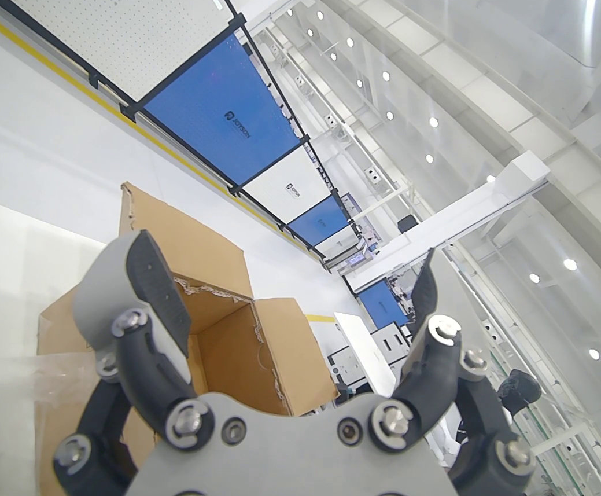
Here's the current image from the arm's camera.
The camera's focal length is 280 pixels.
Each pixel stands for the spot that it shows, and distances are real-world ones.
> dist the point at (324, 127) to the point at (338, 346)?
7.29m.
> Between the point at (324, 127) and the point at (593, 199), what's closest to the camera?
The point at (593, 199).
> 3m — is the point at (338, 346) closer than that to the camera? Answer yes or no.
No.
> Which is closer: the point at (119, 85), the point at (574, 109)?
The point at (119, 85).
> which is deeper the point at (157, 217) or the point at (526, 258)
The point at (526, 258).
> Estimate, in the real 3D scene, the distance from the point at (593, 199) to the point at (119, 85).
8.98m.
